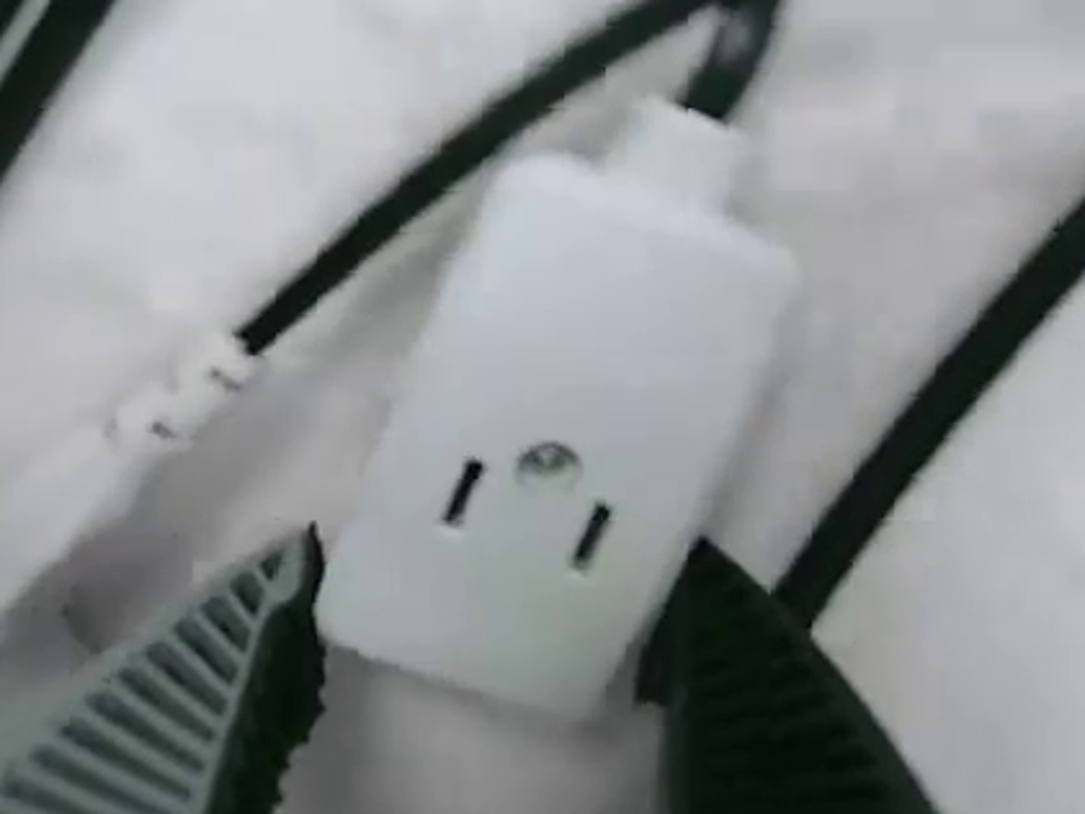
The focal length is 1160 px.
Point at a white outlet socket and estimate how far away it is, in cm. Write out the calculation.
Location: (570, 405)
Edge pixels: (459, 686), (691, 110)
Size in pixels = sqrt((691 - 459)^2 + (686 - 110)^2) = 621 px
Real size ≈ 5.5 cm
Distance = focal length * real size / size in pixels = 1160 * 5.5 / 621 = 10.3 cm
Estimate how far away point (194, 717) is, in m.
0.095
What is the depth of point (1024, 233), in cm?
11.0
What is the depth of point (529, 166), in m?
0.095
